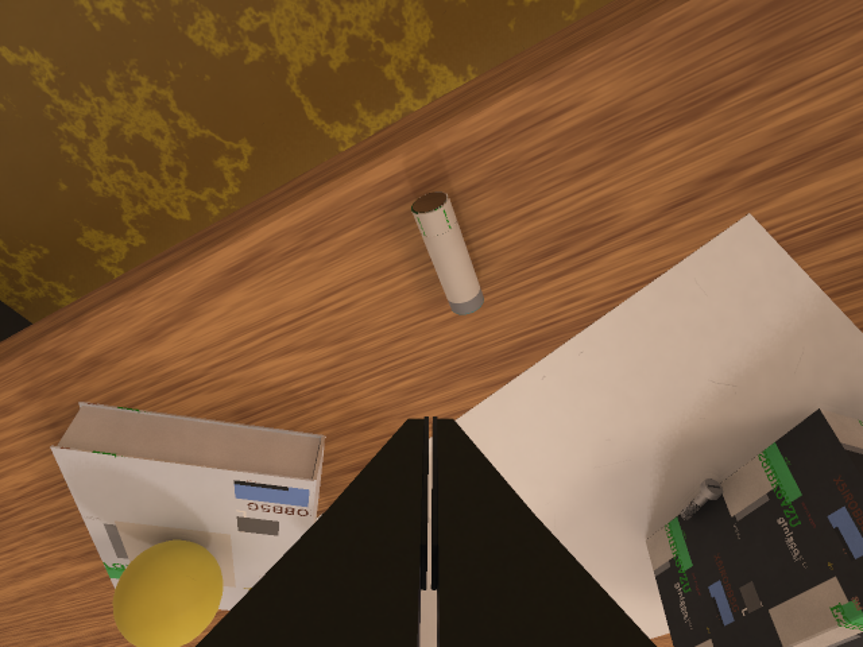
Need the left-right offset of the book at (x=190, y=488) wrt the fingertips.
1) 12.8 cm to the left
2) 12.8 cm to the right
1) 12.8 cm to the left
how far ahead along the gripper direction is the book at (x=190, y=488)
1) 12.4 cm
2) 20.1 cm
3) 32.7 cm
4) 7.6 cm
1) 12.4 cm
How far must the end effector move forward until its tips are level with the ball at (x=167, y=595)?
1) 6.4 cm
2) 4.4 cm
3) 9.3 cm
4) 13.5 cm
3) 9.3 cm
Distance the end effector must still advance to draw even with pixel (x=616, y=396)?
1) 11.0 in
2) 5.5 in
2) 5.5 in
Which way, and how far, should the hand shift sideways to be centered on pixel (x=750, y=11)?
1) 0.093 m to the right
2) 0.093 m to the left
1) 0.093 m to the right
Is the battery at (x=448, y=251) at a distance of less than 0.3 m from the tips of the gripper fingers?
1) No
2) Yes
2) Yes
